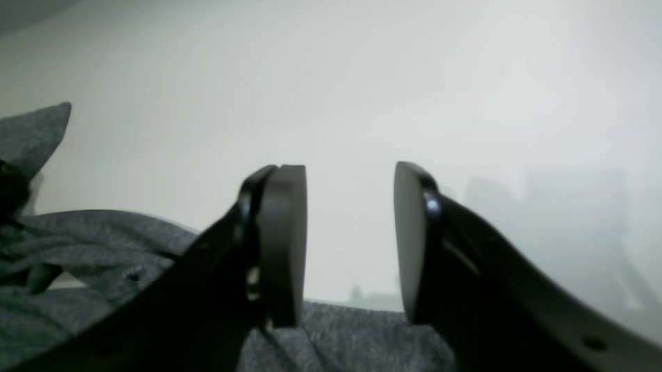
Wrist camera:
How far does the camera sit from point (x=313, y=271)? ~0.240 metres
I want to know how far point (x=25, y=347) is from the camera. ~0.302 metres
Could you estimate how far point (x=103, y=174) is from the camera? ~0.327 metres
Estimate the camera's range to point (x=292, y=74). ~0.300 metres
